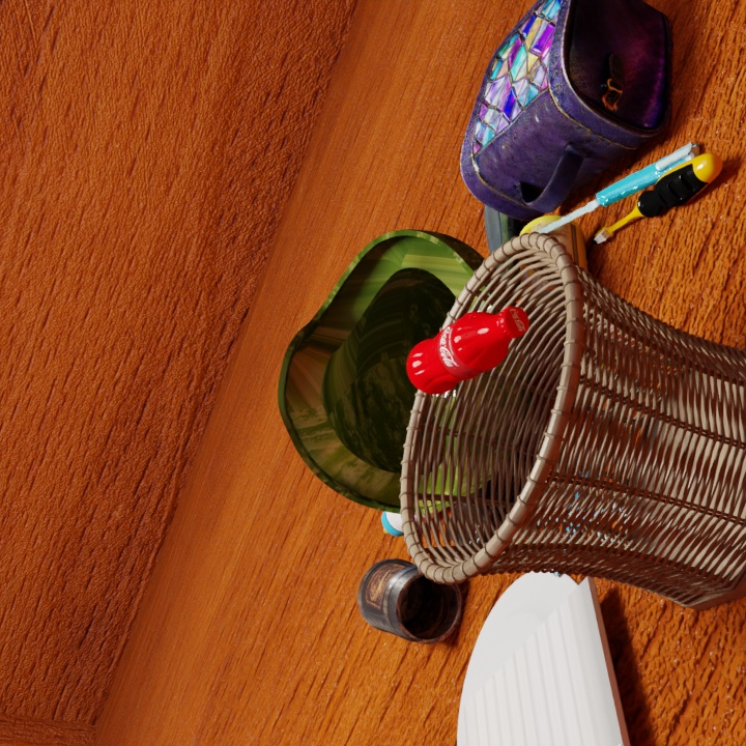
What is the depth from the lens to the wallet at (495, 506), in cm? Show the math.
Opposite edges: (518, 460), (456, 543)
Real size across the line of sight ≈ 10.5 cm
Size in the image = √((518 - 456)² + (543 - 460)²) = 104 px
Focal length ≈ 950 px
Distance from the camera = focal length · real size / size in the image = 950 · 10.5 / 104 = 95.9 cm
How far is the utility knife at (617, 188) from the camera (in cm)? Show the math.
Opposite edges: (539, 233), (699, 149)
Real size across the line of sight ≈ 16.5 cm
Size in the image = √((699 - 539)² + (233 - 149)²) = 181 px
Distance from the camera = focal length · real size / size in the image = 950 · 16.5 / 181 = 86.6 cm
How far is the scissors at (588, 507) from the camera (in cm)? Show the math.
Opposite edges: (612, 421), (559, 574)
Real size across the line of sight ≈ 13.8 cm
Size in the image = √((612 - 559)² + (574 - 421)²) = 162 px
Distance from the camera = focal length · real size / size in the image = 950 · 13.8 / 162 = 80.9 cm
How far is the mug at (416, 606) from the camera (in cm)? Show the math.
Opposite edges: (361, 580), (456, 626)
Real size across the line of sight ≈ 11.2 cm
Size in the image = √((456 - 361)² + (626 - 580)²) = 106 px
Distance from the camera = focal length · real size / size in the image = 950 · 11.2 / 106 = 100.4 cm
